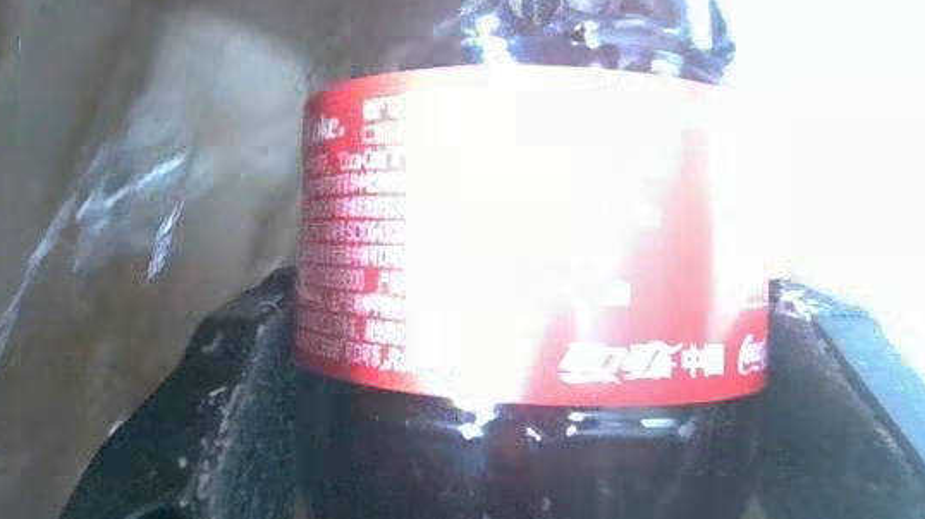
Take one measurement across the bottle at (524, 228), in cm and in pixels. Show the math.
Physical span ≈ 4.8 cm
Edge pixels: (303, 228), (753, 228)
Span in the image = 753 - 303 = 450 px
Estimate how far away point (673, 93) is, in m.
0.067
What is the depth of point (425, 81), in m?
0.067
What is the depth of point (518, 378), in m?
0.064
